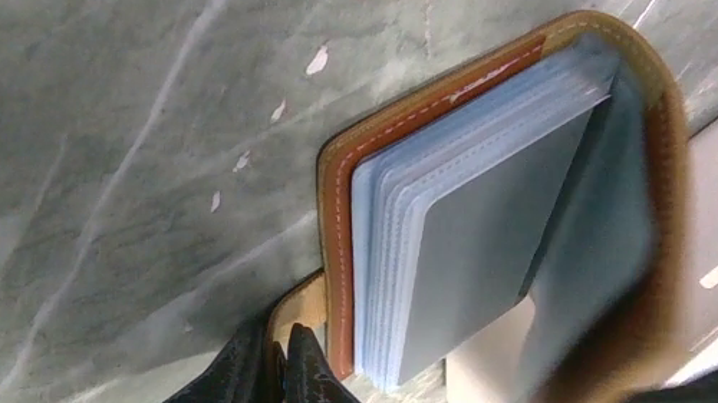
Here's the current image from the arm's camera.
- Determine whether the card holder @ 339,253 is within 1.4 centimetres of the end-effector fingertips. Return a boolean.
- False
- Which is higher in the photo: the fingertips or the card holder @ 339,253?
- The card holder @ 339,253.
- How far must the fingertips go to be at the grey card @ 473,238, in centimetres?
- Approx. 5.1 centimetres.
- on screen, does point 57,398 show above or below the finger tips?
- Below.
